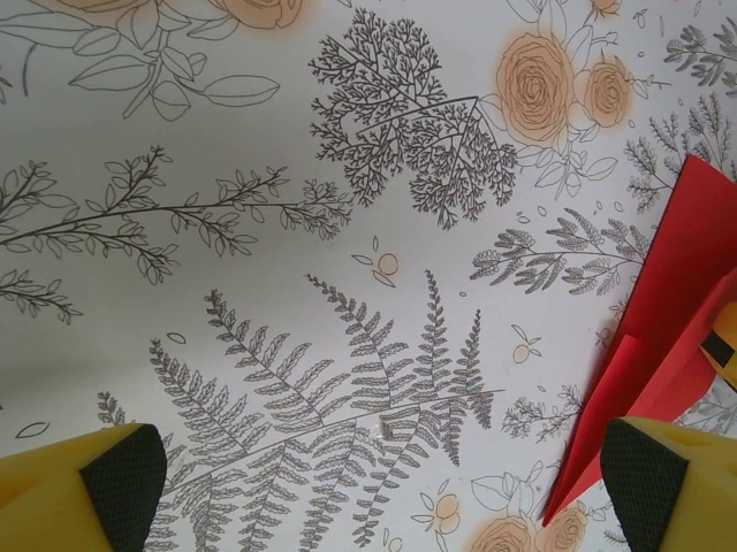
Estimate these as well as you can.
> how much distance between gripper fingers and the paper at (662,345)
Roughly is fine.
about 19 centimeters
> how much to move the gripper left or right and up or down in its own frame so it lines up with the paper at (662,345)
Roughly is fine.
14 centimeters right / 6 centimeters down
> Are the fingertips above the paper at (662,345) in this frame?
no
